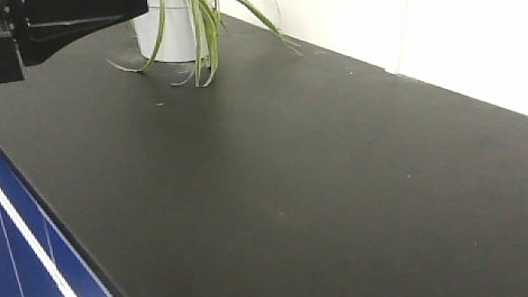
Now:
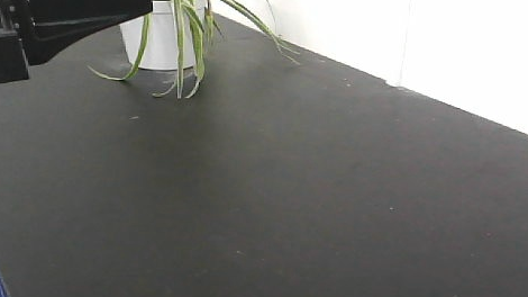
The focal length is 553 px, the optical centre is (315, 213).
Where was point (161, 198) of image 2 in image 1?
[200, 172]
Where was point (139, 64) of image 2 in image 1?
[155, 56]
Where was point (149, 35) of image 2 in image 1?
[164, 29]
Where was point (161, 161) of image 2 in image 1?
[192, 141]
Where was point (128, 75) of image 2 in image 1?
[145, 67]
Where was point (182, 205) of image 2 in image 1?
[221, 177]
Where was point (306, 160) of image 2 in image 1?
[324, 138]
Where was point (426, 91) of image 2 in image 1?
[423, 78]
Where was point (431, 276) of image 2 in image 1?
[452, 228]
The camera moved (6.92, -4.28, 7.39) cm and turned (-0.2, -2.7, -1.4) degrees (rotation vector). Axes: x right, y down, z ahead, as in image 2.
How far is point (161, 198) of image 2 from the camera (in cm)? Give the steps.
In image 1: (200, 172)
Lens distortion: small
With the camera's turn undone = (200, 172) rotated by (0.2, 2.7, 1.4) degrees = (228, 168)
Shift in x = 228 − 161 = 67 px
Pixels from centre = 228 − 315 = -87 px
Depth = (focal length × move right − pixels from centre × move ahead) / shift = (553 × 6.92 − (-87) × 7.39) / 67 = (3826.76 − (-642.93)) / 67 = 4469.69 / 67 = 66.7 cm
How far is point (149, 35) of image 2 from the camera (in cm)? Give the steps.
In image 1: (164, 29)
Lens distortion: small
With the camera's turn undone = (164, 29) rotated by (0.2, 2.7, 1.4) degrees = (196, 26)
Shift in x = 196 − 149 = 47 px
Pixels from centre = 196 − 315 = -119 px
Depth = (focal length × move right − pixels from centre × move ahead) / shift = (553 × 6.92 − (-119) × 7.39) / 47 = (3826.76 − (-879.41)) / 47 = 4706.17 / 47 = 100.1 cm
